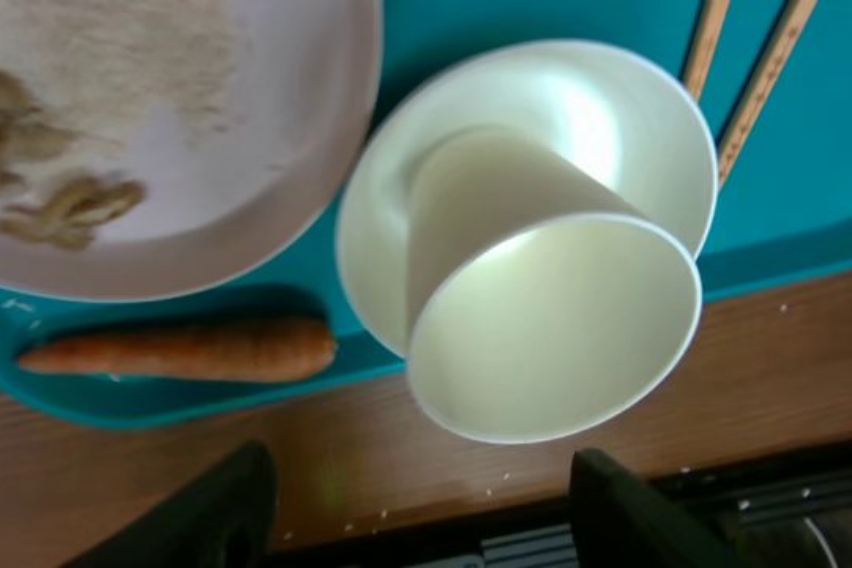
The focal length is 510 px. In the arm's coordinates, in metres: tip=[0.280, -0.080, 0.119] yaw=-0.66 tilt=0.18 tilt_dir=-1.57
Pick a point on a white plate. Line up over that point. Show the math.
White plate: pixel (242, 188)
Spot straight below the gripper: (391, 230)
Offset right in the picture ≈ -0.053 m
Offset up in the picture ≈ 0.005 m
Picture right, in the arm's axes = (cos(yaw), sin(yaw)) = (cos(-0.66), sin(-0.66)) = (0.790, -0.613)
Picture up, in the arm's axes = (-sin(yaw), cos(yaw)) = (0.613, 0.790)
Move = offset right × picture right + offset up × picture up = -0.053 × (0.790, -0.613) + 0.005 × (0.613, 0.790) = (-0.039, 0.036) m
Goal = tip + move = (0.280, -0.080) + (-0.039, 0.036) = (0.241, -0.044) m
Distance to move = √((-0.039)² + 0.036²) = 0.053 m
Lined up already (within 0.02 m)? 0.053 ≥ 0.02, so no
